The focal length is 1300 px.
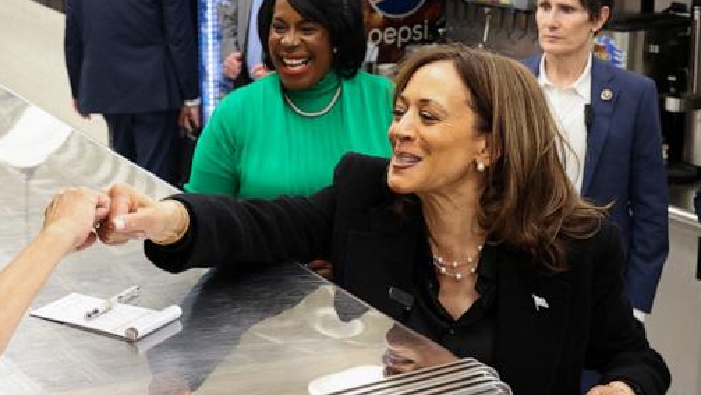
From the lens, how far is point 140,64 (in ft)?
20.3

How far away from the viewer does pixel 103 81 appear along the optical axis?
6201 millimetres

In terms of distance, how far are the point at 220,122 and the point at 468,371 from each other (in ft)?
4.69

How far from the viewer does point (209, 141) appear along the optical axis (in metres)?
3.01

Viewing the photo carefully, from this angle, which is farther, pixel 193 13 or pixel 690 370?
pixel 193 13

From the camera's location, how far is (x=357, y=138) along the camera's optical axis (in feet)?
10.0

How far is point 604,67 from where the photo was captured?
356cm

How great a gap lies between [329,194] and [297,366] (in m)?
0.68

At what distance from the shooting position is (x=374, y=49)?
579 centimetres

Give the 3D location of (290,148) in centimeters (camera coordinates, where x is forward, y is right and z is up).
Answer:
(301, -14, 11)

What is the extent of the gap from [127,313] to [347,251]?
526 mm

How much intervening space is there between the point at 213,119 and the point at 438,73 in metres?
0.88

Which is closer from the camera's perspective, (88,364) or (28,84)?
(88,364)

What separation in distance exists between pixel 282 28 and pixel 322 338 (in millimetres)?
1363

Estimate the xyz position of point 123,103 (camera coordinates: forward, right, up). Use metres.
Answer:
(6.22, -1.10, 0.45)

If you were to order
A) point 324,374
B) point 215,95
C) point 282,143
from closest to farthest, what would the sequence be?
point 324,374 → point 282,143 → point 215,95

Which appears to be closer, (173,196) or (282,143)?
(173,196)

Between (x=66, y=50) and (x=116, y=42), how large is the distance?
411mm

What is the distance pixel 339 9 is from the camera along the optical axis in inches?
120

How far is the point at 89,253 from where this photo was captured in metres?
2.18

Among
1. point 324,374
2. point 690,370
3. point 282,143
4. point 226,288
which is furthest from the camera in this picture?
point 690,370

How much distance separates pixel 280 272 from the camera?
83.8 inches

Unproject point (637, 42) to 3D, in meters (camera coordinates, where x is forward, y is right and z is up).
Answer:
(4.17, 0.90, 0.48)
